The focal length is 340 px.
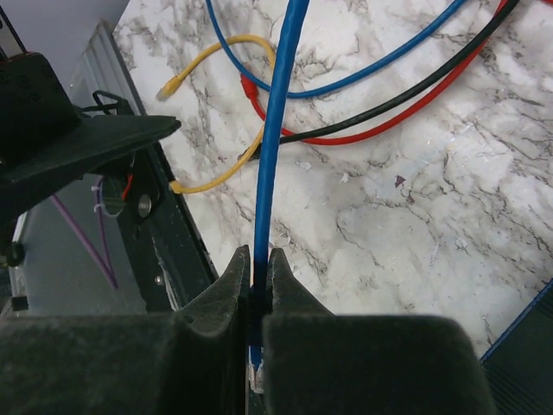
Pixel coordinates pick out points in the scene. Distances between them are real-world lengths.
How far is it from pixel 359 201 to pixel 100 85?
520 mm

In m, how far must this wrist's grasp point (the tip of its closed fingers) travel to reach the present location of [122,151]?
0.089

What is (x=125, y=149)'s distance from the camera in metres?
0.168

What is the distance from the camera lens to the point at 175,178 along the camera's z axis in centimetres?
42.8

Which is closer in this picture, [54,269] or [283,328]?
[283,328]

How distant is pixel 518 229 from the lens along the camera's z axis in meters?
0.210

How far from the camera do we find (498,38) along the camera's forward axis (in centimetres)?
22.4

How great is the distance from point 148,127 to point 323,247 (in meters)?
0.178

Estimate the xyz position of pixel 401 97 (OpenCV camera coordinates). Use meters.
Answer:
(0.086, -0.079, 0.236)

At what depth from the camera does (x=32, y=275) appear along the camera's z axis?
698mm

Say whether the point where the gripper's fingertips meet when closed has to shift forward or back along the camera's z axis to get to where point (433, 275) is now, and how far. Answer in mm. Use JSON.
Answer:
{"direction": "forward", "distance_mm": 89}

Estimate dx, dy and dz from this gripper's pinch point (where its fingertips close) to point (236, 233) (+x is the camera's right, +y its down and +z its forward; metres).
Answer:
(-0.039, 0.006, 0.208)

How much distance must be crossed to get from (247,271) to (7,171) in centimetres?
13.2

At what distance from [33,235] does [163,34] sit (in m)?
0.528

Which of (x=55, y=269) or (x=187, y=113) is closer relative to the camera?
(x=187, y=113)

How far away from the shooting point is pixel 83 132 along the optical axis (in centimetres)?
17.9

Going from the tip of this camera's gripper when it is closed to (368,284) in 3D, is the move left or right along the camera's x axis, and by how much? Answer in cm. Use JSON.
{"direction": "right", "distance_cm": 7.6}

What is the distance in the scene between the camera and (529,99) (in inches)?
8.34

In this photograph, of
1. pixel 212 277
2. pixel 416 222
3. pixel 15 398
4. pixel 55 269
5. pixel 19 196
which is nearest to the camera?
pixel 15 398

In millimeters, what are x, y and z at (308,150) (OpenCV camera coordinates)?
(27, -54, 309)

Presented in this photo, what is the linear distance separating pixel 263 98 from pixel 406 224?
19.1cm

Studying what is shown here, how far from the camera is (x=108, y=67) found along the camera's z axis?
563mm

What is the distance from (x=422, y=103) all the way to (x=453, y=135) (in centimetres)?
3.2

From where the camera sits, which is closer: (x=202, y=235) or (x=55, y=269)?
(x=202, y=235)

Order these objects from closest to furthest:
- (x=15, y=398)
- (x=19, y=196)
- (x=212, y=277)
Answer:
(x=15, y=398)
(x=19, y=196)
(x=212, y=277)

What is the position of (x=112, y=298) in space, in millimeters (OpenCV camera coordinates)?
(-245, 131, 496)

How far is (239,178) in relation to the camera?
35.9 cm
